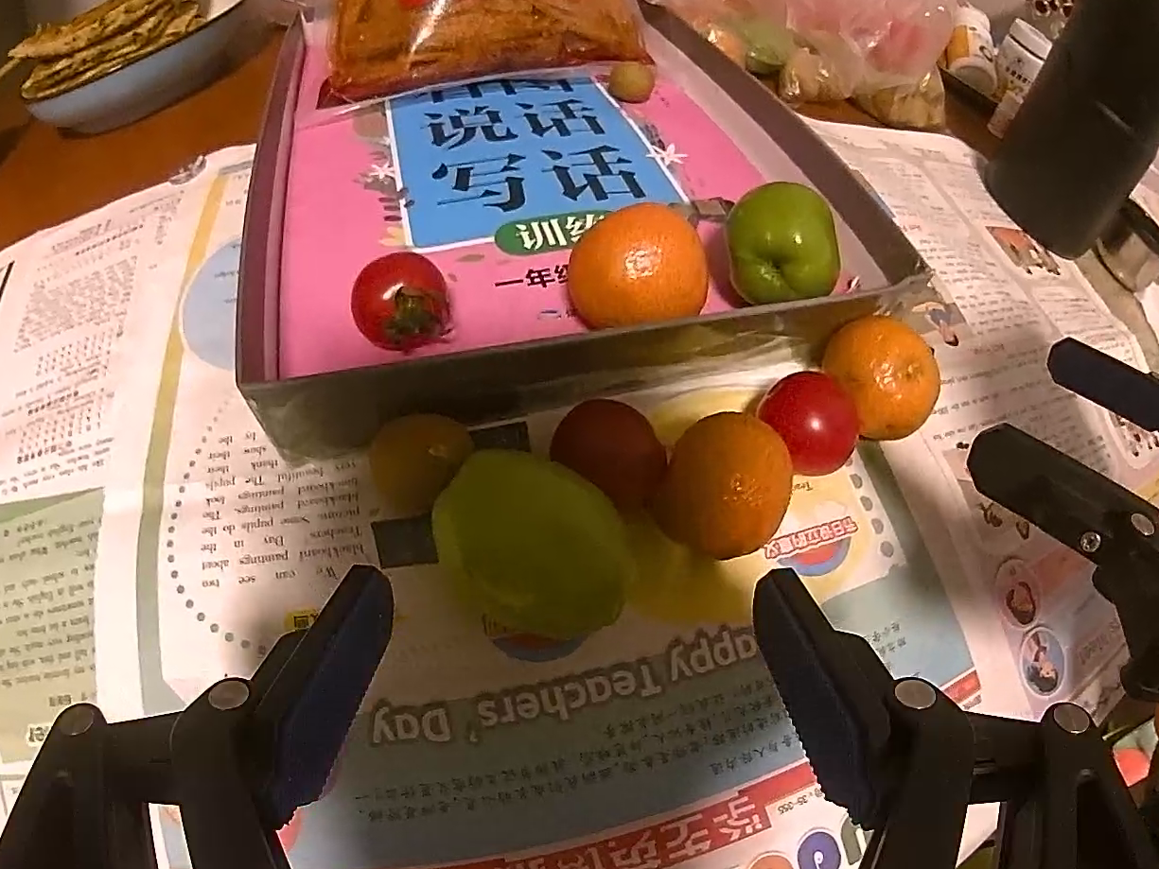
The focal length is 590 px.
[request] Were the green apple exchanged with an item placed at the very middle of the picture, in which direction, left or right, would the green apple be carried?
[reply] Left
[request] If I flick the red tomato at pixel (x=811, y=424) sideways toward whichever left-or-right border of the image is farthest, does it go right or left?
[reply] Left
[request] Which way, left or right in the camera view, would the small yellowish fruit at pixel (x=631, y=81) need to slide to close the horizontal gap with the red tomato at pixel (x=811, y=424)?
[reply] Right
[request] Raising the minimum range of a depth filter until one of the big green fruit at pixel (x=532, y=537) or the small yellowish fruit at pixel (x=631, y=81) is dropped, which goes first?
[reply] The big green fruit
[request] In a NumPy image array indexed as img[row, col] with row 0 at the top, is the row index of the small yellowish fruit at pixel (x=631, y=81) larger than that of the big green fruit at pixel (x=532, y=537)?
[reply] No
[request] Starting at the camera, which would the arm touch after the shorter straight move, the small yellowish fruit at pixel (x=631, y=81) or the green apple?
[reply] The green apple
